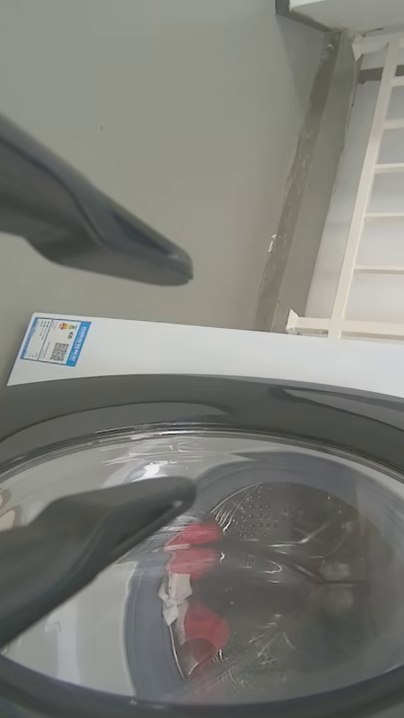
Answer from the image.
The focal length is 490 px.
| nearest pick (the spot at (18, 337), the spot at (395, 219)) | the spot at (18, 337) |
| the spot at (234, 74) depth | 115.3 centimetres |
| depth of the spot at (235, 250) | 121.1 centimetres |
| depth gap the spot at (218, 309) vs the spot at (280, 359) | 65.9 centimetres |
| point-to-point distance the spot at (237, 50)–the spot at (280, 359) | 97.9 centimetres |
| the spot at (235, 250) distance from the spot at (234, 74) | 40.7 centimetres |
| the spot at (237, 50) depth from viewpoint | 116.2 centimetres |
